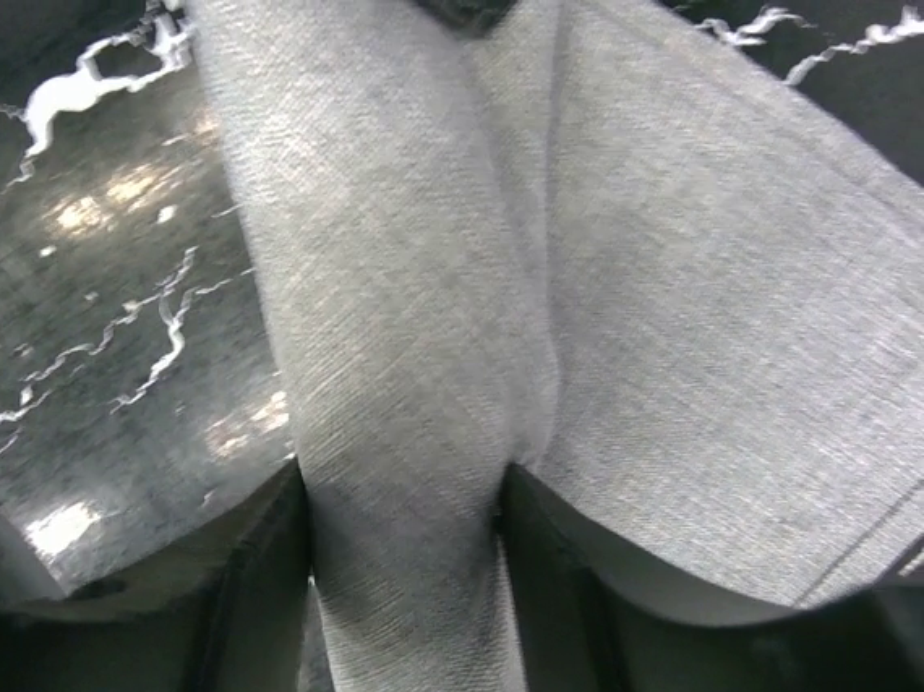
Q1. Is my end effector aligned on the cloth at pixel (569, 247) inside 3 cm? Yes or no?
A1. no

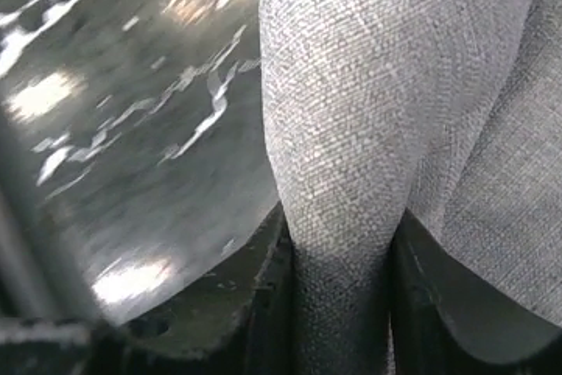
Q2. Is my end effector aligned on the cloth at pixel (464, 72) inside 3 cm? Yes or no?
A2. no

